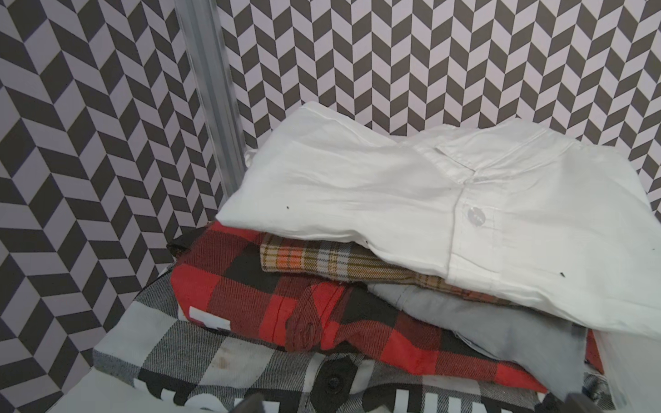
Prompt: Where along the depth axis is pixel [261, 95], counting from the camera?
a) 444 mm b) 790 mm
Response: a

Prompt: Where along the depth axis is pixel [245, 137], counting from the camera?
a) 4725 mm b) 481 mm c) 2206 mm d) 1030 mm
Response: b

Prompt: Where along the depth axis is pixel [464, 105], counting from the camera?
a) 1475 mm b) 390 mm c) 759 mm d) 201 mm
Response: b

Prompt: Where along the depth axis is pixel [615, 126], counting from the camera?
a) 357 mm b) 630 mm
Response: a

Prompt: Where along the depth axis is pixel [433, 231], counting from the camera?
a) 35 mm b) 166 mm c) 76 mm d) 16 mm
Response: b

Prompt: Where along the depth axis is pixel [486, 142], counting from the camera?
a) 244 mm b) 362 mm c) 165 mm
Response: a

